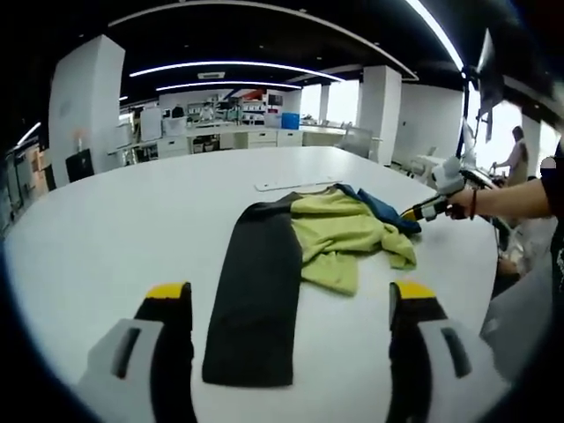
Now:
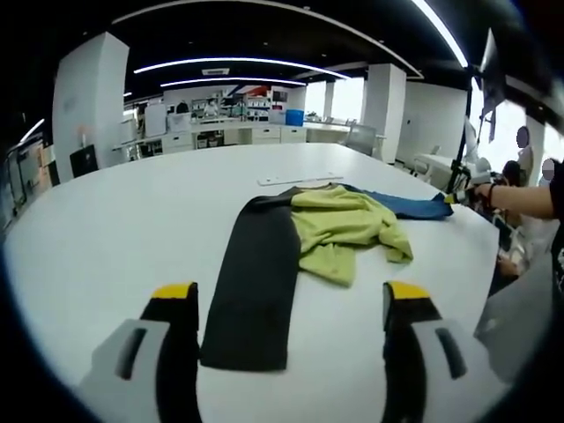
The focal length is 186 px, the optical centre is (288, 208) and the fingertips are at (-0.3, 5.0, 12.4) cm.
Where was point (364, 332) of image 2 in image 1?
[369, 342]
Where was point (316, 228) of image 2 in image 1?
[318, 236]
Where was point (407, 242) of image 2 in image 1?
[410, 248]
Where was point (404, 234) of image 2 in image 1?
[406, 240]
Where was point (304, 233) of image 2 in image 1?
[305, 240]
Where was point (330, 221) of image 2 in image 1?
[331, 228]
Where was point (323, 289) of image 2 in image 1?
[327, 299]
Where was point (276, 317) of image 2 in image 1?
[280, 331]
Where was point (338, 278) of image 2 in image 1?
[341, 288]
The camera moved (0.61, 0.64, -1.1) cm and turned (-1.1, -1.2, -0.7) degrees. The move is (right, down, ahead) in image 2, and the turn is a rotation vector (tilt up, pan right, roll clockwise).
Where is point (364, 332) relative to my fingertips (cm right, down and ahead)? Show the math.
Match in image 1: (369, 342)
Lens distortion: too large to triangulate
Estimated depth: about 16.8 cm
Right of the camera: about 8.8 cm
Down from the camera: about 14.6 cm
From the fingertips = (right, down, depth) - fingertips = (8.8, 14.6, 16.8) - (-0.3, 5.0, 12.4) = (9.1, 9.6, 4.4) cm
Between the fingers? no
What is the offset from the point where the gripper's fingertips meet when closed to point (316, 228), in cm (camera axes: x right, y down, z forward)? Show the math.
Match in image 1: (318, 236)
Lens distortion: small
Without the rotation = (318, 236) rotated by (1.1, 1.2, 0.7) degrees = (322, 233)
Parallax in x = 322 - 316 = 6 px, too small to triangulate
Estimated depth: about 33.7 cm
Right of the camera: about 5.1 cm
Down from the camera: about 3.8 cm
From the fingertips = (right, down, depth) - fingertips = (5.1, 3.8, 33.7) - (-0.3, 5.0, 12.4) = (5.4, -1.2, 21.3) cm
Between the fingers? no
